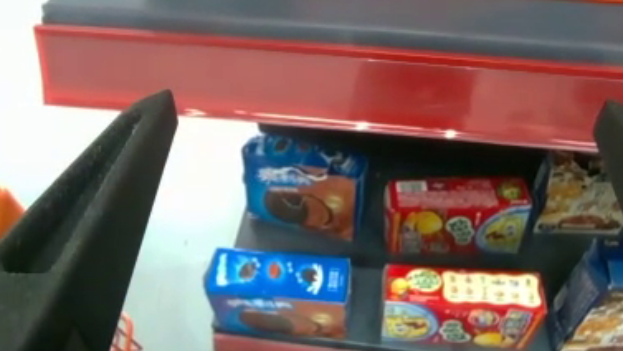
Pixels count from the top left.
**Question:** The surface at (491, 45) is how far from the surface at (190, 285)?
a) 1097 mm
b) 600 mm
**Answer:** a

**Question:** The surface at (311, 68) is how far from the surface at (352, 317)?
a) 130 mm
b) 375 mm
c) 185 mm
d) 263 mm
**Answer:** b

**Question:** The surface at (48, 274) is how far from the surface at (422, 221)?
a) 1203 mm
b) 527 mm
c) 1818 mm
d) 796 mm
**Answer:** b

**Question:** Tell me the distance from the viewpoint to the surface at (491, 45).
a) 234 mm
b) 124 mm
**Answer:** a

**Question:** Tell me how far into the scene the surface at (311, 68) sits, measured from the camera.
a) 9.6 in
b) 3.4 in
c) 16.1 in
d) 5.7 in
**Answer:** a

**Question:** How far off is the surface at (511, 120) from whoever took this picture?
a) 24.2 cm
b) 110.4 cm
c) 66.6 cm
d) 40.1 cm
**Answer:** a

